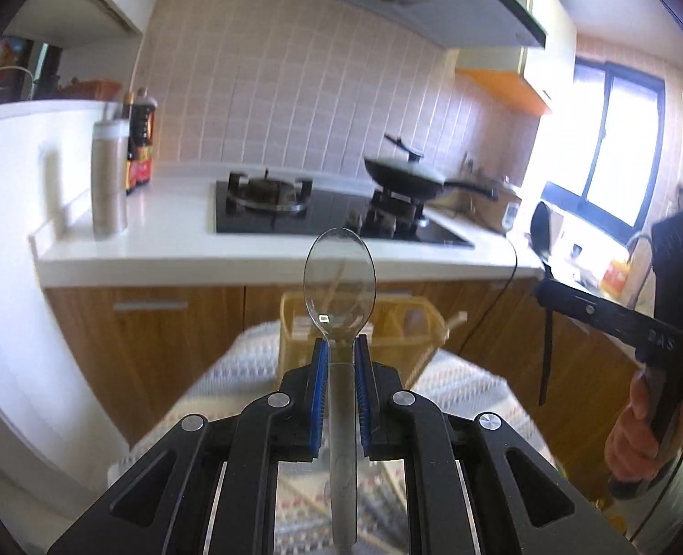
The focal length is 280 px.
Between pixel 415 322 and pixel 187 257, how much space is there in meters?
0.342

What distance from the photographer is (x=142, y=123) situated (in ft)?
1.759

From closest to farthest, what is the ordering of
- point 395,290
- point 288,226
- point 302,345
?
1. point 302,345
2. point 288,226
3. point 395,290

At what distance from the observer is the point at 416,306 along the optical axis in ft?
1.133

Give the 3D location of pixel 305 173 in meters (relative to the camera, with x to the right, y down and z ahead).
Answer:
(-0.134, -0.385, 0.978)

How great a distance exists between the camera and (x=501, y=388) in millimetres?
431

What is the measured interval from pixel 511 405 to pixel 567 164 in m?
1.561

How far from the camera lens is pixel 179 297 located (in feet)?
1.353

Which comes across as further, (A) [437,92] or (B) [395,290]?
(A) [437,92]

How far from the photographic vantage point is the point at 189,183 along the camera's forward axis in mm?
720

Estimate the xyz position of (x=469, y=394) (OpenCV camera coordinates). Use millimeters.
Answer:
(219, 200, 412)

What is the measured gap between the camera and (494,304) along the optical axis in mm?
899

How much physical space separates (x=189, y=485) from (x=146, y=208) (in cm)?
64.5

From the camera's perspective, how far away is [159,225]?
443 millimetres

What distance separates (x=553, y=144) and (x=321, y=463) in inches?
73.68

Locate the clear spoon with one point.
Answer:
(341, 285)

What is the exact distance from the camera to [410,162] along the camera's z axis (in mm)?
814

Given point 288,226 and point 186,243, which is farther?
point 288,226

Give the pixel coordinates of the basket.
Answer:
(406,335)
